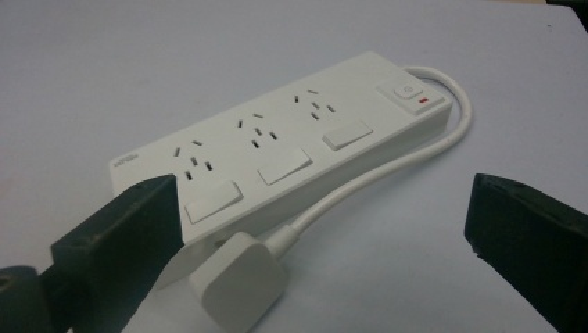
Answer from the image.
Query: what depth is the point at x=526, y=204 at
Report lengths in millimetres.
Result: 72
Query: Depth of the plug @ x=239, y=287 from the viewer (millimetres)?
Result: 132
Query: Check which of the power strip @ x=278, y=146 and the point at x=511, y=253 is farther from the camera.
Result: power strip @ x=278, y=146
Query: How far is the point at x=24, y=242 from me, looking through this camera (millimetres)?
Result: 187
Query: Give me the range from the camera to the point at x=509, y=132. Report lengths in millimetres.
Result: 206
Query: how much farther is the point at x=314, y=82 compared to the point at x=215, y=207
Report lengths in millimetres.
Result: 65
